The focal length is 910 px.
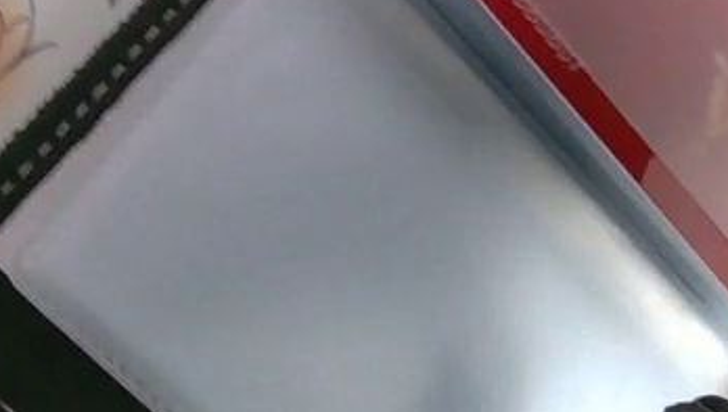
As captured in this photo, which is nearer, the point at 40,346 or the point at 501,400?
the point at 40,346

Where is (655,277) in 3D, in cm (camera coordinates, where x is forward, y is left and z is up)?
(14.1, -4.2, -1.0)

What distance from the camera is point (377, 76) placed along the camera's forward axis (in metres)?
0.120

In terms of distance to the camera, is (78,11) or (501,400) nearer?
(78,11)

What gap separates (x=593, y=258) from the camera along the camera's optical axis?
0.135 meters

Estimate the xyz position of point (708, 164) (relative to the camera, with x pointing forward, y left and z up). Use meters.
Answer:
(0.130, -0.046, 0.006)

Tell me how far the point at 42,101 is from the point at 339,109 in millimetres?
37

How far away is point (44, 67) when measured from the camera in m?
0.104

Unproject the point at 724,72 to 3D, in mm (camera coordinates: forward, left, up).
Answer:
(132, -49, 19)

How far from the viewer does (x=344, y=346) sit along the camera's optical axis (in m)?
0.116

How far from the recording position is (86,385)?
0.107 metres

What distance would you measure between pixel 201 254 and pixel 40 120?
25 millimetres

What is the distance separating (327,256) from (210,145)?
0.81 inches

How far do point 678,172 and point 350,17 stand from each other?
0.048 metres

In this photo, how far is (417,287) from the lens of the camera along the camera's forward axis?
12.2 centimetres

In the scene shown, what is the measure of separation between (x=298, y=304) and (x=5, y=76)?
45 mm

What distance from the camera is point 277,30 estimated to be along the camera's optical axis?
0.114 m

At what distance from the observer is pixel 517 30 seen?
11.5cm

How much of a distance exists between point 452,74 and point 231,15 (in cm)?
3.2

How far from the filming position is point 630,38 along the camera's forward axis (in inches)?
4.86
